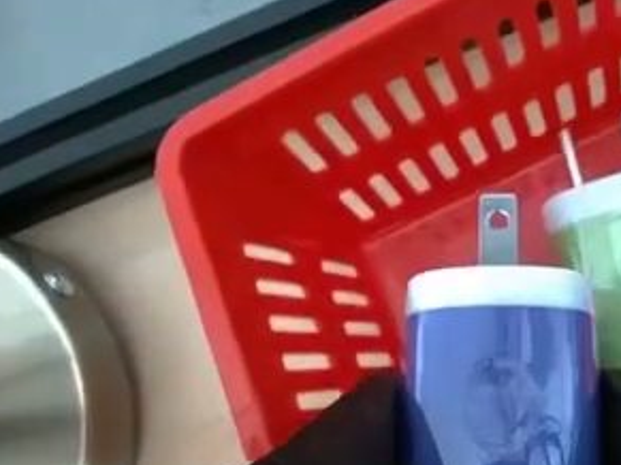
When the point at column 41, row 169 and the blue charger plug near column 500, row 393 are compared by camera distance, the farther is the point at column 41, row 169.
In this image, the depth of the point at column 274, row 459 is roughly 3 inches.
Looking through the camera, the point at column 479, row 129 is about 5 inches away.
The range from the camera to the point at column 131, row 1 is 52 inches.
